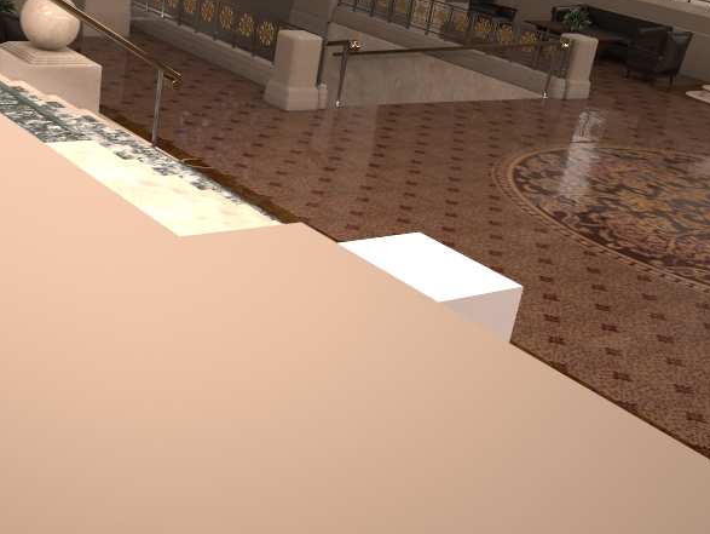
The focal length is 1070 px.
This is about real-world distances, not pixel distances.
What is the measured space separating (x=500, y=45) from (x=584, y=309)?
824 centimetres

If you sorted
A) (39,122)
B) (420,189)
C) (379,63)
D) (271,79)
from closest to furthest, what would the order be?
(39,122) < (420,189) < (271,79) < (379,63)

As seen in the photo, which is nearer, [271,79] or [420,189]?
[420,189]

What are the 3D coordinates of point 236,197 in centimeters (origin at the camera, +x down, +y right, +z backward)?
(-52, -89, -801)

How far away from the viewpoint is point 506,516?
135 inches

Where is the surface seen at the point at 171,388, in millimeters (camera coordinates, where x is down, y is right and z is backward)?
(437, -664, -3797)

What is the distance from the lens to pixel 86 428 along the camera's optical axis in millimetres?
3446

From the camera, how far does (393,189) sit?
9930 mm

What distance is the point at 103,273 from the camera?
465cm

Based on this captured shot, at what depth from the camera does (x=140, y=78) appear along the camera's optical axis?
1246 centimetres

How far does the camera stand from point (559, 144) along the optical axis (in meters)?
12.7

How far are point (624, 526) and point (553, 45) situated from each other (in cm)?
1199

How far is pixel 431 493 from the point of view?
3461 mm

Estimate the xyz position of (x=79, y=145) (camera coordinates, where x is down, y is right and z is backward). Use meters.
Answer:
(-0.73, -1.66, -6.33)

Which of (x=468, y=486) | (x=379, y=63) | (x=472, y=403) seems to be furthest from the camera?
(x=379, y=63)

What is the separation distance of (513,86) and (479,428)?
40.1 feet

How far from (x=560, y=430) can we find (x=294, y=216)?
5.03 meters

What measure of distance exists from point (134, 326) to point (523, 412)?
1.55m

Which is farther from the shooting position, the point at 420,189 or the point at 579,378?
the point at 420,189

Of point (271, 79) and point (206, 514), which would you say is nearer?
point (206, 514)

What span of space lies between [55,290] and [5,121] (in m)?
2.55

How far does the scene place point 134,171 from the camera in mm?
6053

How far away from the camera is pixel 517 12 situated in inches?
838
